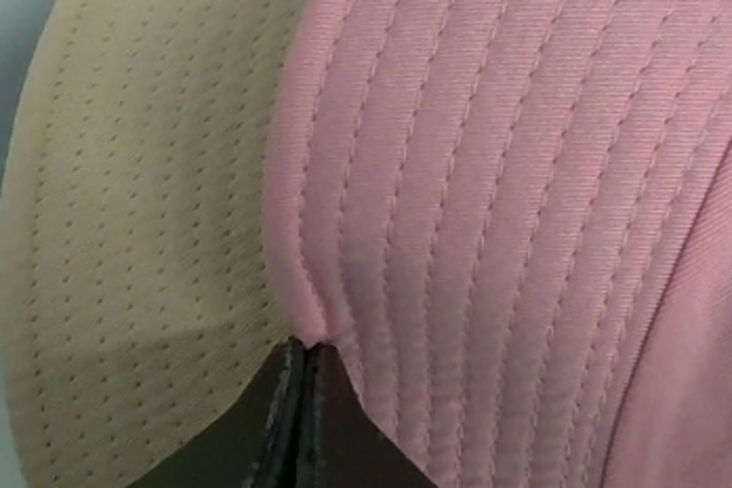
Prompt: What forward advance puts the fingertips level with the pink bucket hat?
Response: 13 mm

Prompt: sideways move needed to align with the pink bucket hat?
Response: right 52 mm

